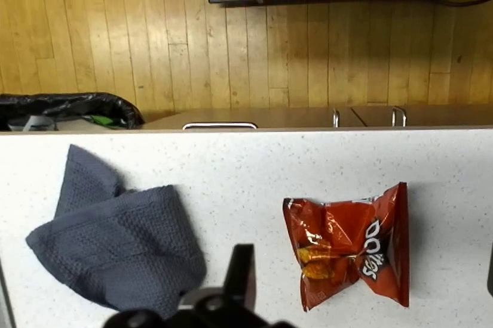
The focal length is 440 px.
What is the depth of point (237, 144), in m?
0.469
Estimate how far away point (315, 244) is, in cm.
44.2
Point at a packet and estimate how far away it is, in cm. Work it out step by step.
Pixel: (347, 244)
Edges: (294, 252), (409, 244)
Span in the image = sqrt((409 - 294)^2 + (252 - 244)^2) = 115 px
Actual span: about 11.5 cm
Depth = focal length * actual span / span in the image = 440 * 11.5 / 115 = 44.0 cm
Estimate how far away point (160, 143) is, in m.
0.474
